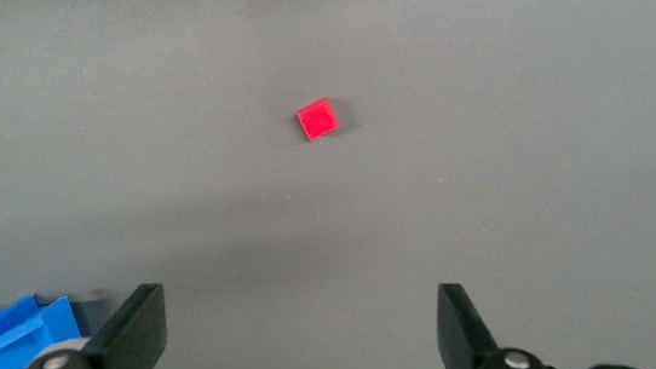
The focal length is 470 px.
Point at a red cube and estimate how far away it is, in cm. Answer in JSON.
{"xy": [318, 117], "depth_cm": 56.0}
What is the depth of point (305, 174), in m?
0.584
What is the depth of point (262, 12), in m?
0.550
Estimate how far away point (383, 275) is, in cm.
60.6
